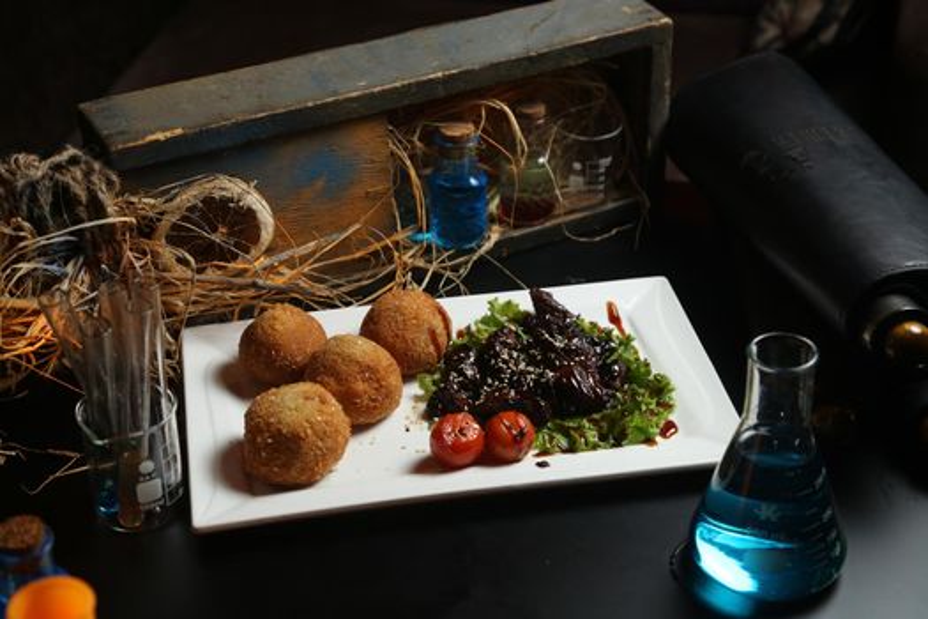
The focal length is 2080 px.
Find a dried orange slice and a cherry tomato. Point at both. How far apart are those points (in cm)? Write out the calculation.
Dried orange slice: at (218, 221), depth ≈ 131.7 cm
Cherry tomato: at (456, 439), depth ≈ 115.1 cm
Difference in the image plane ≈ 19.8 cm
Depth difference = 131.7 - 115.1 = 16.6 cm
Straight-line distance = √(difference in the image plane² + depth difference²) = √(19.8² + 16.6²) = 25.8 cm
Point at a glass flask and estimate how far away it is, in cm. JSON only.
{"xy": [766, 492], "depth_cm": 106.0}
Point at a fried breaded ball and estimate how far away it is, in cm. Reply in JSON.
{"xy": [294, 434], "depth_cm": 113.3}
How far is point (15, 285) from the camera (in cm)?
128.6
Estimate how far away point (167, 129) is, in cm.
126.8
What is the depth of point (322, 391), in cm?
116.7
